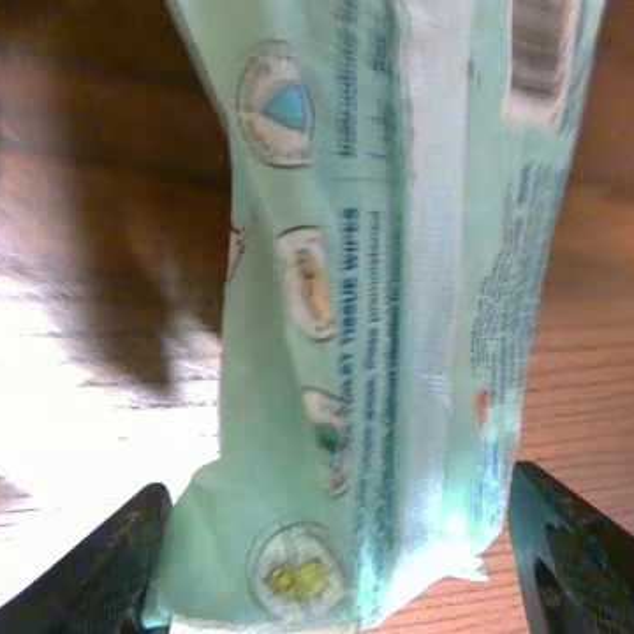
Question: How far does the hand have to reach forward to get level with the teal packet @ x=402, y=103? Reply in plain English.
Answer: Counting only the direction the gripper points, the teal packet @ x=402, y=103 is ahead of the jaw tips by 1.8 centimetres.

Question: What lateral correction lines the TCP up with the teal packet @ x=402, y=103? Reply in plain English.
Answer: Lining my fingers up with the teal packet @ x=402, y=103 takes a sideways move of 1.2 centimetres to the right.

